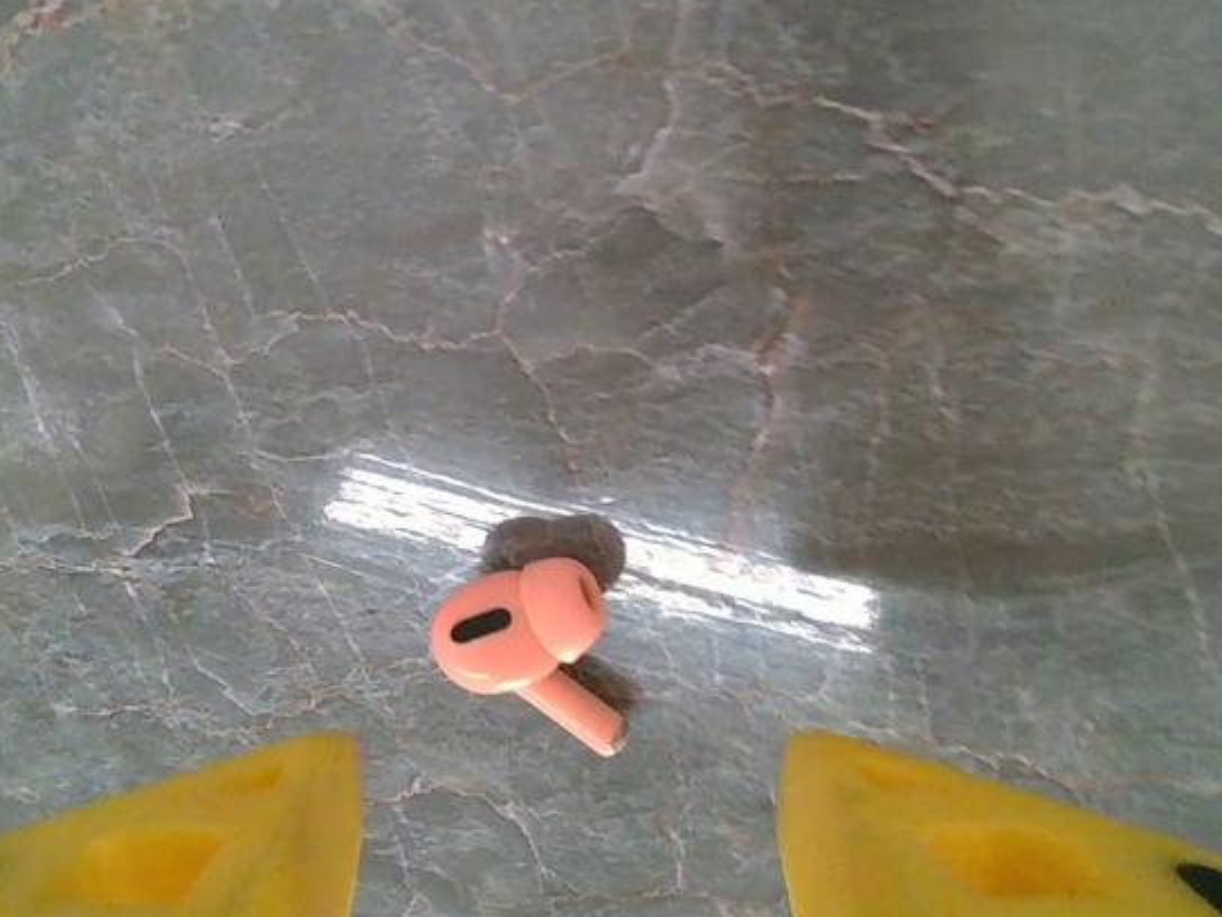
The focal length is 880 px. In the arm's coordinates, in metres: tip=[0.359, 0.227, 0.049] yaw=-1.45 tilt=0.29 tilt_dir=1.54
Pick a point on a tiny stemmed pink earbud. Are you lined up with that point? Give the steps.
Tiny stemmed pink earbud: at (508, 628)
Spot straight below the gripper: (630, 620)
Gap right in the image ≈ -0.013 m
Gap up in the image ≈ 0.004 m
Image right, in the arm's axes = (cos(yaw), sin(yaw)) = (cos(-1.45), sin(-1.45)) = (0.121, -0.993)
Image up, in the arm's axes = (-sin(yaw), cos(yaw)) = (0.993, 0.121)
Move = gap right × image right + gap up × image up = -0.013 × (0.121, -0.993) + 0.004 × (0.993, 0.121) = (0.002, 0.013) m
New position = tip + move = (0.359, 0.227) + (0.002, 0.013) = (0.361, 0.240) m
Distance to move = √(0.002² + 0.013²) = 0.013 m
Lined up (within 0.02 m)? 0.013 < 0.02, so yes
